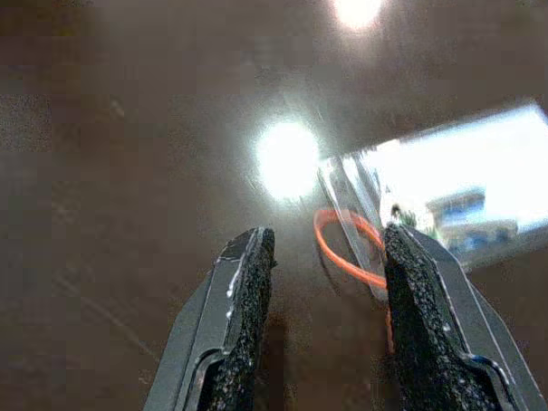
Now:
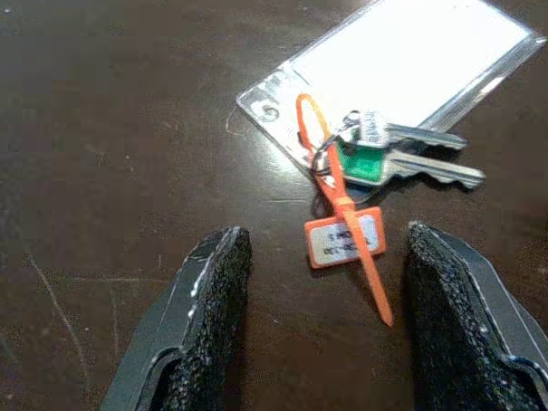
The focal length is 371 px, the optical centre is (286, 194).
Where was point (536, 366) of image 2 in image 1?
on the gripper
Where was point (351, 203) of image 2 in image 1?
moved
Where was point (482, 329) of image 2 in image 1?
on the gripper
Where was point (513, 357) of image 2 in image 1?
on the gripper
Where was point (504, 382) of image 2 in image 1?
on the gripper
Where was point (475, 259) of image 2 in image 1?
on the gripper
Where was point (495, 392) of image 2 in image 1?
on the gripper
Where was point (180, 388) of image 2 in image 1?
on the gripper
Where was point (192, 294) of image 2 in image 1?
on the gripper
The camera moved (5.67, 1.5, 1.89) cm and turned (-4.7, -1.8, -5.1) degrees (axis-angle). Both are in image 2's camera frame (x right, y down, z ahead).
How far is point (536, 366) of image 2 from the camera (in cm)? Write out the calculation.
Same point in image 1: it moves with the camera, so can't triangulate
Depth: about 6.1 cm
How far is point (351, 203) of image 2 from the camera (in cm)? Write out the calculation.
Same point in image 1: it moved, so can't triangulate
Depth: about 10.9 cm
